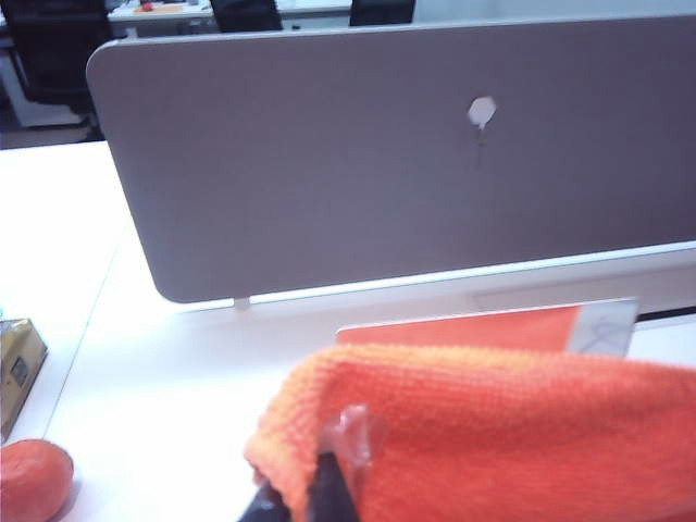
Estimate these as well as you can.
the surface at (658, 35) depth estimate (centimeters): 55.6
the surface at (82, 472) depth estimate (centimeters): 47.7
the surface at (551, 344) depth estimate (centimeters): 30.6
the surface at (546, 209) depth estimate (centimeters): 66.3
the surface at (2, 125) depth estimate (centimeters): 328.0
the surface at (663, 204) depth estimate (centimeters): 69.5
